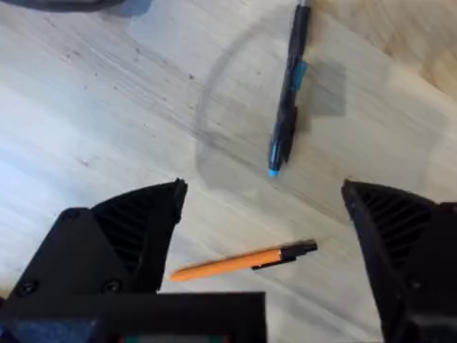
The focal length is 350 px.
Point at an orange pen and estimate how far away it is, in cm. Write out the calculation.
Pixel: (262, 258)
Opposite edges: (169, 279), (317, 246)
Size in pixels = sqrt((317 - 169)**2 + (279 - 246)**2) = 152 px
Real size ~ 14.9 cm
Depth = focal length * real size / size in pixels = 350 * 14.9 / 152 = 34.3 cm
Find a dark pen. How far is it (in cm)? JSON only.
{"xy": [281, 143], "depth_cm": 28.5}
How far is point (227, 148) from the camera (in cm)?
30.0
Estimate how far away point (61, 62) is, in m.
0.283
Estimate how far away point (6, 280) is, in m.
0.367
